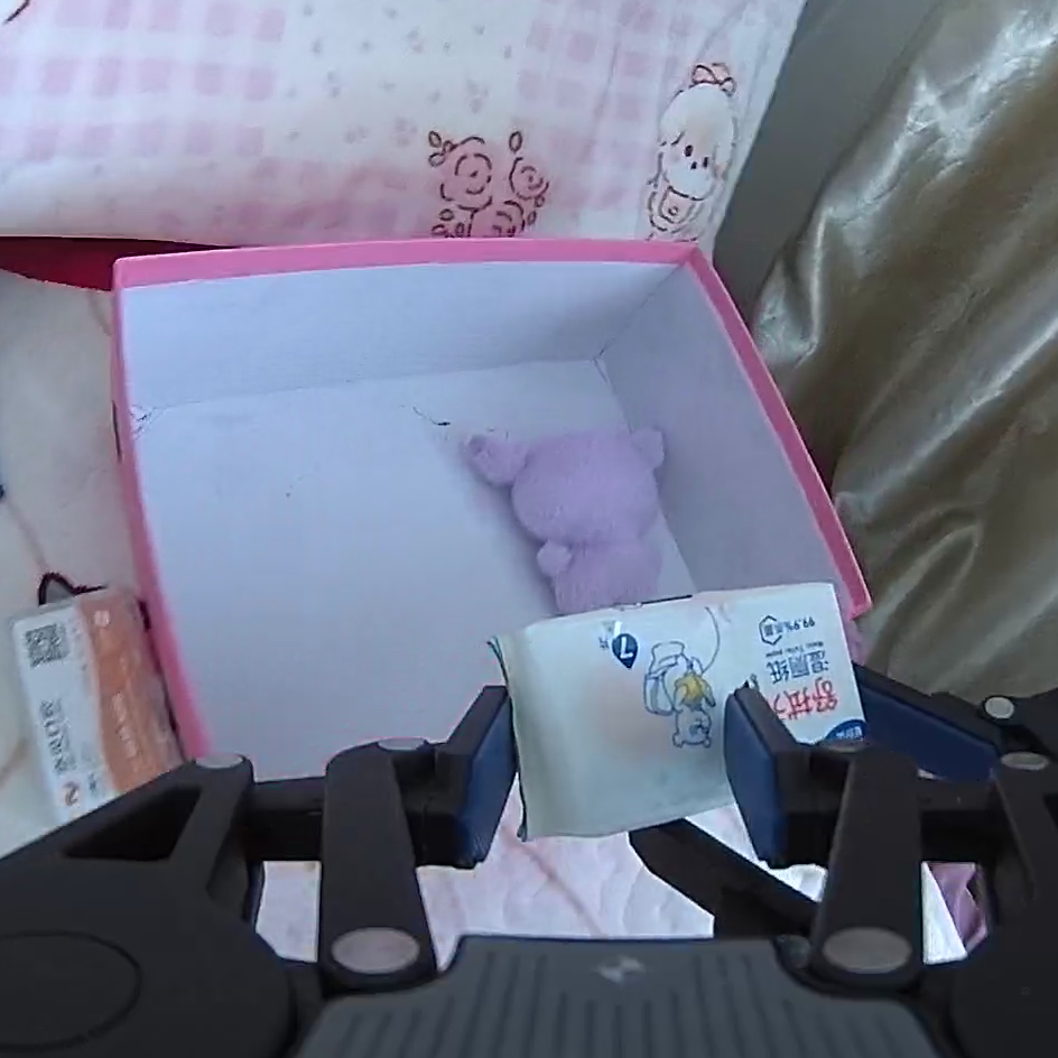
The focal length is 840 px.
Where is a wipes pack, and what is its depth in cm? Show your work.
Location: (666, 708)
Opposite edges: (664, 600), (701, 811)
Span in pixels = √((701 - 664)² + (811 - 600)²) = 214 px
Real span ≈ 4.1 cm
Depth = focal length × real span / span in pixels = 840 × 4.1 / 214 = 16.1 cm
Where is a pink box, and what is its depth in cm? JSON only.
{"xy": [736, 398], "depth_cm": 41.5}
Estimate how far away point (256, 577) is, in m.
0.344
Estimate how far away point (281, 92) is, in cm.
33.6
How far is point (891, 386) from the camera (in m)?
0.818
